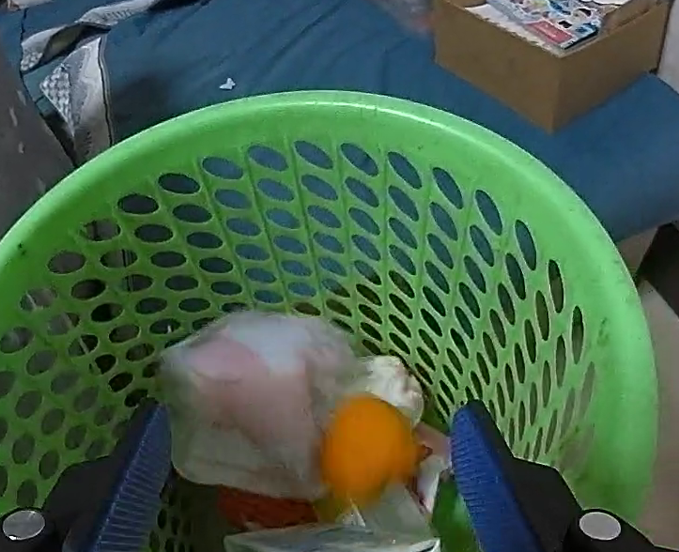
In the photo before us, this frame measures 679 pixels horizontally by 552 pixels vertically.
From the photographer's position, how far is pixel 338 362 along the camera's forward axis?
1.090ft

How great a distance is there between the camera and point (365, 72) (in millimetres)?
745

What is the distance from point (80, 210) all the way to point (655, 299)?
0.932m

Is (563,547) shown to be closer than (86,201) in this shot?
Yes

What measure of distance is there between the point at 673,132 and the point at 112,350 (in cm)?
67.8

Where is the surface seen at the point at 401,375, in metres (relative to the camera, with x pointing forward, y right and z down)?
(0.355, 0.039, 0.062)

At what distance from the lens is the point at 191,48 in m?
0.858

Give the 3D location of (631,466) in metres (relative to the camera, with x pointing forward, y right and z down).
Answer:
(0.149, 0.086, 0.056)

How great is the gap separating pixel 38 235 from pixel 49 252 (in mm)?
11

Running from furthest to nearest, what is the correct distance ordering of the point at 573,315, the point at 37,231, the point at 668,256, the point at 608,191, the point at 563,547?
the point at 668,256
the point at 608,191
the point at 37,231
the point at 573,315
the point at 563,547

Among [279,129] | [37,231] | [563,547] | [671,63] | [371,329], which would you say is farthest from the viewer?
[671,63]

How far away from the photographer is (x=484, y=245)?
263 millimetres

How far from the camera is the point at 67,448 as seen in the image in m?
0.257

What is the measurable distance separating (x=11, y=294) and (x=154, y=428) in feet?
0.552

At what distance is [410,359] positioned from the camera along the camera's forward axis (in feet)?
1.212

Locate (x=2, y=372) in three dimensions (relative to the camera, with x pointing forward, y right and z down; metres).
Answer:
(0.223, -0.149, 0.044)

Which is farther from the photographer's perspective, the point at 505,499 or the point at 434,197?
the point at 434,197

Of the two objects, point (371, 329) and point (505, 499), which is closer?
point (505, 499)

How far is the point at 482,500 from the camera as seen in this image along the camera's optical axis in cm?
10.0

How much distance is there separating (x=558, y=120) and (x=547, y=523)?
2.086 ft

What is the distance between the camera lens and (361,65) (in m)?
0.756

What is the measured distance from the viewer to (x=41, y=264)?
0.809ft

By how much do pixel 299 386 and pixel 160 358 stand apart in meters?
0.086
